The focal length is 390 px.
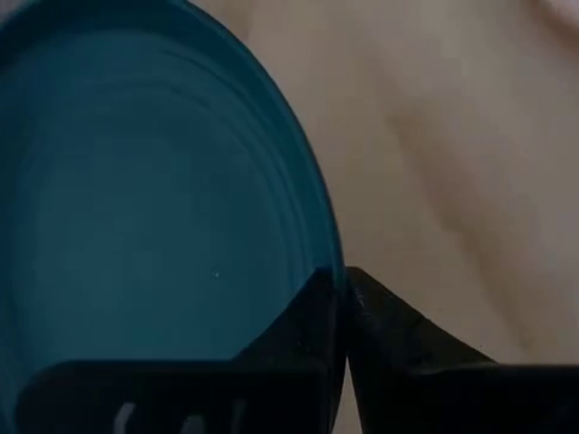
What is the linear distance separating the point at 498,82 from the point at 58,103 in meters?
0.199

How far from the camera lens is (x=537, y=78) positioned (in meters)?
0.183

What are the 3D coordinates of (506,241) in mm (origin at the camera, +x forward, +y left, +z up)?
(183, -105, -12)

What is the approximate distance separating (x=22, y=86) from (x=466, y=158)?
200 millimetres

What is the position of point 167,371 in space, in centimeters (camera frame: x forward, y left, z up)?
(3.6, 1.1, -1.4)

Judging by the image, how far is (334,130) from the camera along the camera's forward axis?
227mm

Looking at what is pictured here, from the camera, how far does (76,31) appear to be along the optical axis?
0.149 m

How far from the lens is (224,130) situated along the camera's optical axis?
5.24 inches

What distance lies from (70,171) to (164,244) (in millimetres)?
51

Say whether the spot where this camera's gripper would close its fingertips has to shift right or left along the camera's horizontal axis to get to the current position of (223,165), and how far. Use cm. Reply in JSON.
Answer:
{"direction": "left", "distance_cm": 3.8}

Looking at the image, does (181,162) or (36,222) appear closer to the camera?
(181,162)

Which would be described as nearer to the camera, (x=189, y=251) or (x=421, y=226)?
(x=189, y=251)

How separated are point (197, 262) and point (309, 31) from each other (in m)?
0.171

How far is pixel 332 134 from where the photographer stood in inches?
8.94

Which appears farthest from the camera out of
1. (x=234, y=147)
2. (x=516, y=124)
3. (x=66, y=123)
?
(x=516, y=124)

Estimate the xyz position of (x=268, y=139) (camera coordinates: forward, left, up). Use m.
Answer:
(0.127, 0.007, 0.025)

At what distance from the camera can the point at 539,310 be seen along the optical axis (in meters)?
0.175

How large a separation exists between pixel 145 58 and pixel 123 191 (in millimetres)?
48

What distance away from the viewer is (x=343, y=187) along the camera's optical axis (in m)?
0.221

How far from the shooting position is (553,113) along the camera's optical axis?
17.9 centimetres

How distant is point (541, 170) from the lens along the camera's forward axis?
179mm

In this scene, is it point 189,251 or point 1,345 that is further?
point 1,345

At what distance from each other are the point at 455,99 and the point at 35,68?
190mm

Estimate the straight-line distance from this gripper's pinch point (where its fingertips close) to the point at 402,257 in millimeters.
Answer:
105

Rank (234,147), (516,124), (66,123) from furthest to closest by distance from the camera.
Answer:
(516,124) → (66,123) → (234,147)

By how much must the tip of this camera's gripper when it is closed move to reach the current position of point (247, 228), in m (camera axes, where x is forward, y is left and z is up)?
(0.022, 0.029, 0.016)

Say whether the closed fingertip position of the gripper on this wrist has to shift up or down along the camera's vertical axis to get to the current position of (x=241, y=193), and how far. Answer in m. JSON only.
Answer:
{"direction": "up", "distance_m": 0.028}
